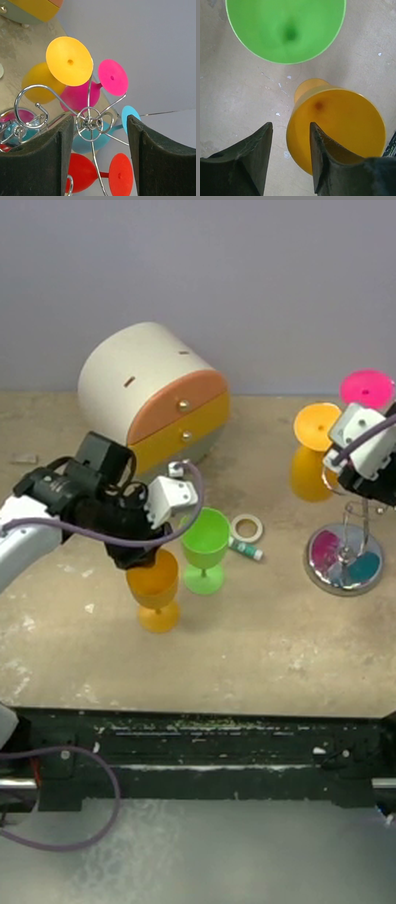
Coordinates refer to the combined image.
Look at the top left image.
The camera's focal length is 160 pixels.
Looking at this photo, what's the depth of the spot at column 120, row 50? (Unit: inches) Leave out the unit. 25.6
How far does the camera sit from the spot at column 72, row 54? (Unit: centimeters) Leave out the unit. 24.4
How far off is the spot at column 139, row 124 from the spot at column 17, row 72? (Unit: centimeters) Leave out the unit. 50.0
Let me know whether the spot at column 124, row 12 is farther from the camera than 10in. Yep.
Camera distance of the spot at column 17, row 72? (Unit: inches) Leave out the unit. 20.2
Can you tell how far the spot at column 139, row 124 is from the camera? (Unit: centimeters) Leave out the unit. 11.5
